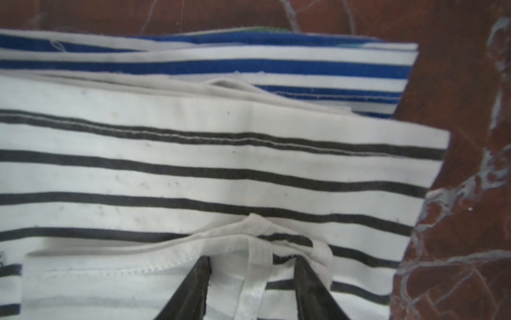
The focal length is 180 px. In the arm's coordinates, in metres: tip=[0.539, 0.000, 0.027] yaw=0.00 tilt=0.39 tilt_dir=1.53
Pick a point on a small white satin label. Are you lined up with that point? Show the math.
Small white satin label: at (250, 302)
Where the gripper would land: (250, 263)
Offset right in the image: about 0.000 m
Offset up in the image: about -0.012 m
Image right, in the arm's axes = (cos(yaw), sin(yaw)) = (cos(0.00), sin(0.00)) = (1.000, 0.000)
Image up, in the arm's axes = (-sin(yaw), cos(yaw)) = (0.000, 1.000)
Move = offset right * image right + offset up * image up = 0.000 * (1.000, 0.000) + (-0.012) * (0.000, 1.000) = (0.000, -0.012) m
Target = tip + move = (0.539, 0.000) + (0.000, -0.012) = (0.539, -0.012) m
Length of the move = sqrt(0.000^2 + (-0.012)^2) = 0.012 m
Lined up (within 0.02 m)? 0.012 < 0.02, so yes
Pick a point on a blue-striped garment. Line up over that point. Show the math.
Blue-striped garment: at (248, 67)
Where the gripper would land: (250, 263)
Offset right in the image: about -0.001 m
Offset up in the image: about 0.089 m
Image right, in the arm's axes = (cos(yaw), sin(yaw)) = (cos(0.00), sin(0.00)) = (1.000, 0.000)
Image up, in the arm's axes = (-sin(yaw), cos(yaw)) = (0.000, 1.000)
Move = offset right * image right + offset up * image up = -0.001 * (1.000, 0.000) + 0.089 * (0.000, 1.000) = (-0.001, 0.089) m
Target = tip + move = (0.539, 0.000) + (-0.001, 0.089) = (0.538, 0.089) m
Length of the move = sqrt((-0.001)^2 + 0.089^2) = 0.089 m
Already lined up (within 0.02 m)? 0.089 >= 0.02, so no
